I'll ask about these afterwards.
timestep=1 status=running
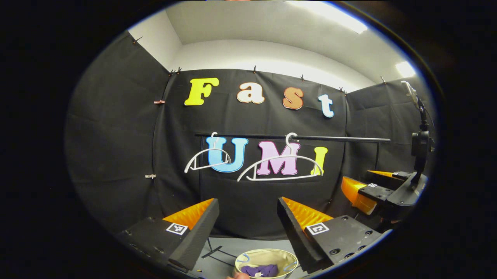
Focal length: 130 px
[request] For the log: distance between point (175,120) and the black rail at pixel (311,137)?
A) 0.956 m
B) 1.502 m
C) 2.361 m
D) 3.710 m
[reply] A) 0.956 m
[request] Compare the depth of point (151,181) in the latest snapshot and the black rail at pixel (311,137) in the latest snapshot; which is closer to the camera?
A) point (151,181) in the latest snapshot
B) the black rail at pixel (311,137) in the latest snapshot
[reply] B) the black rail at pixel (311,137) in the latest snapshot
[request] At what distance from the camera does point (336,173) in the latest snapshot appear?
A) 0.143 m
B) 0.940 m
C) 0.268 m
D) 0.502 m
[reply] B) 0.940 m
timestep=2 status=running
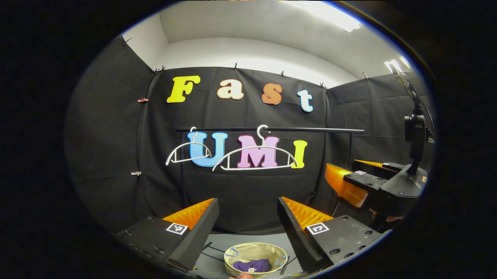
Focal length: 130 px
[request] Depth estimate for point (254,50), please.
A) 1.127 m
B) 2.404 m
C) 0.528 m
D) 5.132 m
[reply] A) 1.127 m
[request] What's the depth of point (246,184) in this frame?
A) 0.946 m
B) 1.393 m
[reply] A) 0.946 m
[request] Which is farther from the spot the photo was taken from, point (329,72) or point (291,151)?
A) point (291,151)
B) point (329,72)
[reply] B) point (329,72)
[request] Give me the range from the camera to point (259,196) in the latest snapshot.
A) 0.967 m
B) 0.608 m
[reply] A) 0.967 m
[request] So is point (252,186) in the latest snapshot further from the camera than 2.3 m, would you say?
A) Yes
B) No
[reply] B) No
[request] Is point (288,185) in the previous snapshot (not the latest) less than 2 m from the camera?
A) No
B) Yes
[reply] B) Yes
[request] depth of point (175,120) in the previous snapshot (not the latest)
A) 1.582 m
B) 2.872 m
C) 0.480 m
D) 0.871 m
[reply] D) 0.871 m
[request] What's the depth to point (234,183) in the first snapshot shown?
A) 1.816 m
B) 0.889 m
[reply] B) 0.889 m
